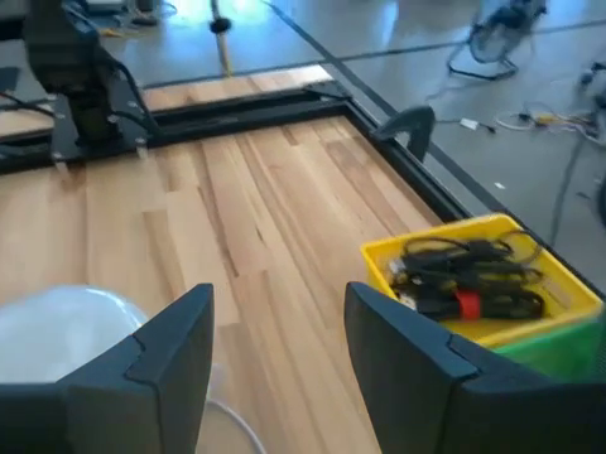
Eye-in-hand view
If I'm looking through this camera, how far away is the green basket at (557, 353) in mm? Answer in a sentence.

Relative to the camera, the green basket sits at a depth of 292 mm.

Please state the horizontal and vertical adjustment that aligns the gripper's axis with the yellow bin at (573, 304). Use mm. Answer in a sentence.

To face the yellow bin head-on, the hand should translate 252 mm right and 114 mm down.

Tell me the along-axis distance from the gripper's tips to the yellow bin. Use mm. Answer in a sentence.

The forward offset of the yellow bin from the gripper's fingertips along the gripper's pointing direction is 187 mm.

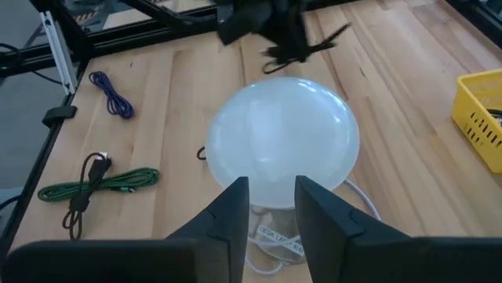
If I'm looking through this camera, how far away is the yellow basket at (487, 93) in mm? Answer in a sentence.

Relative to the camera, the yellow basket sits at a depth of 306 mm.

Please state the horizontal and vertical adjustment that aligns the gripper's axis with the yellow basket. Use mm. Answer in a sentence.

To face the yellow basket head-on, the hand should translate 278 mm right and 4 mm up.

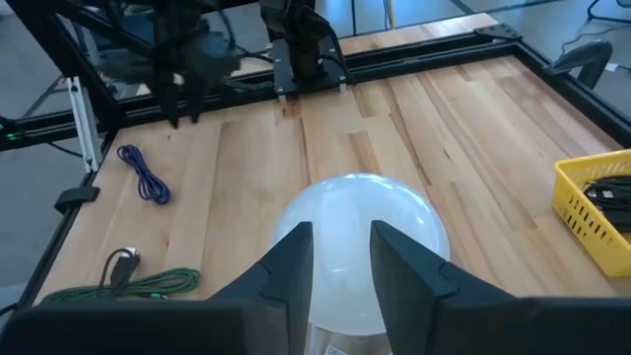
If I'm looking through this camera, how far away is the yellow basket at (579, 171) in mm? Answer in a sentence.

Relative to the camera, the yellow basket sits at a depth of 321 mm.

